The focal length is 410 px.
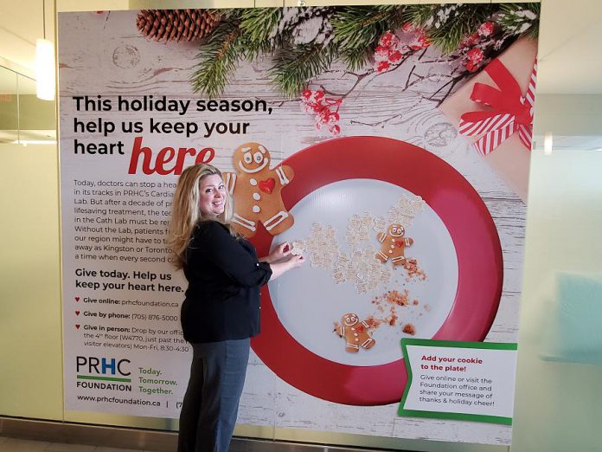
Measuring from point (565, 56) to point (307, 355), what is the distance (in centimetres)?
170

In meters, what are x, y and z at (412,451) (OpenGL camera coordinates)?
(0.51, -1.04, -1.88)

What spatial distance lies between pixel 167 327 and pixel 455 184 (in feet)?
4.66

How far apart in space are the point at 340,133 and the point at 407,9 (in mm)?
565

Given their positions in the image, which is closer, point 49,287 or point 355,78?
point 355,78

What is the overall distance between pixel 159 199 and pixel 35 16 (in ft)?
3.54

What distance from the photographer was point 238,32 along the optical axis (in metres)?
1.73

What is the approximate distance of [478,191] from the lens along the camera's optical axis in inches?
67.1

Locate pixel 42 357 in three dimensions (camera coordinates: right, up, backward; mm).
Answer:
(-1306, -663, -2062)

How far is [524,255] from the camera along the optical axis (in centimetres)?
174

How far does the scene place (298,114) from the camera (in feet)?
5.71

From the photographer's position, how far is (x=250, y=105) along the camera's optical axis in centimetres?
175

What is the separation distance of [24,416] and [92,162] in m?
1.39

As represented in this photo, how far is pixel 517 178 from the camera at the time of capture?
168 centimetres

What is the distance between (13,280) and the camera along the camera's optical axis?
2.07 m

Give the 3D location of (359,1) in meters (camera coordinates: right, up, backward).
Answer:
(0.26, 0.98, -1.78)

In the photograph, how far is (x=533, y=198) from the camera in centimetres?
179

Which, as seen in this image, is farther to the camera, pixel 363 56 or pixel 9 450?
pixel 9 450

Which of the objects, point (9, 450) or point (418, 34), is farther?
point (9, 450)

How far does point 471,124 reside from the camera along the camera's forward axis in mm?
1683

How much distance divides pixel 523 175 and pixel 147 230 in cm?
163
